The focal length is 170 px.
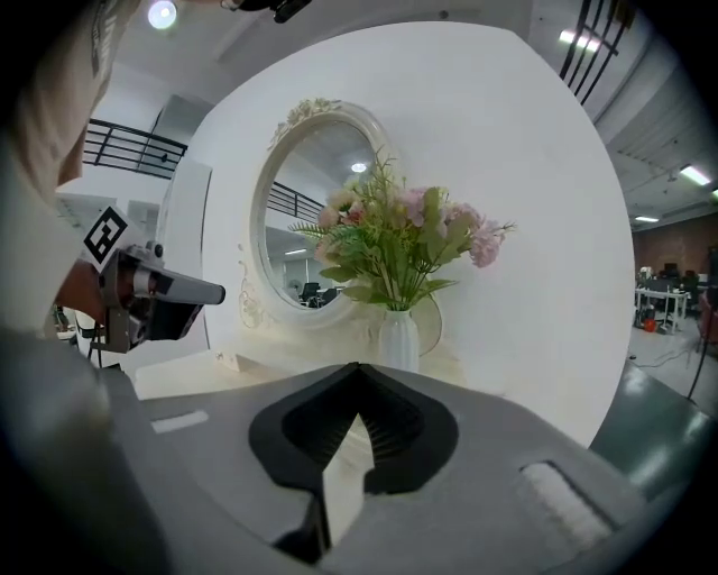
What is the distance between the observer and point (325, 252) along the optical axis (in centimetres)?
22.6

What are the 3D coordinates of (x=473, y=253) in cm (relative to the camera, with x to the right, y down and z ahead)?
(13.3, -3.5, 17.3)

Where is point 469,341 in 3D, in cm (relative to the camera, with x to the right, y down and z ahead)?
(21.3, 11.2, 28.6)

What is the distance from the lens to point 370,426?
0.289 feet

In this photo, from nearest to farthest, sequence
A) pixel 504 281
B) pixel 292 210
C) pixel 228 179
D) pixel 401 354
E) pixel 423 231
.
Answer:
pixel 423 231 < pixel 401 354 < pixel 504 281 < pixel 292 210 < pixel 228 179

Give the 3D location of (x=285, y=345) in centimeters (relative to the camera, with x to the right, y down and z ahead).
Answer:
(-21.4, 17.9, 45.6)

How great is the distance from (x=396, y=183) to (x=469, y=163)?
16.2 cm

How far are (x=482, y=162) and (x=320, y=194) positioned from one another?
0.40 m

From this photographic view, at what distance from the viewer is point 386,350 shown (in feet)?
0.75

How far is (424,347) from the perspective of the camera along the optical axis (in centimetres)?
29.5

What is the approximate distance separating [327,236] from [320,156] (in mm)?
387

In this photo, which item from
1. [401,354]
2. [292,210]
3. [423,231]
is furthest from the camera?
[292,210]

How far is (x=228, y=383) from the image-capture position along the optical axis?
0.36m

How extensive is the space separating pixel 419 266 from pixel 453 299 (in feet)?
0.47

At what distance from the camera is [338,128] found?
0.38 metres

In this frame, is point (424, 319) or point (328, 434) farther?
point (424, 319)

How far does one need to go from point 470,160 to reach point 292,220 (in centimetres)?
49.2

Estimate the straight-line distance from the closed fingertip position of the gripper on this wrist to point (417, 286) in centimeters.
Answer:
15.2

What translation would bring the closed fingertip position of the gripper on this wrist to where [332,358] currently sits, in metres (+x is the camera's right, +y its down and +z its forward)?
(-0.056, 0.124, 0.274)

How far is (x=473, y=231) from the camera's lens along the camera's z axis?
16.3 cm

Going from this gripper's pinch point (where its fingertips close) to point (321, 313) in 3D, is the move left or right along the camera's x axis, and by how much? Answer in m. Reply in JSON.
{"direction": "left", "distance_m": 0.080}

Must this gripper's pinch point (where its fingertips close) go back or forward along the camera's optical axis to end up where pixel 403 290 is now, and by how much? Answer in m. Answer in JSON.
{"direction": "forward", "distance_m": 0.118}

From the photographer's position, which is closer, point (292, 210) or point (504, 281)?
point (504, 281)

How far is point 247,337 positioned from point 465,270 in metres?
0.68

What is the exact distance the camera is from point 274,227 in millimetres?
520

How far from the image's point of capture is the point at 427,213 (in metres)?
0.17

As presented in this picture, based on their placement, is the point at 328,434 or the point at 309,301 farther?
the point at 309,301
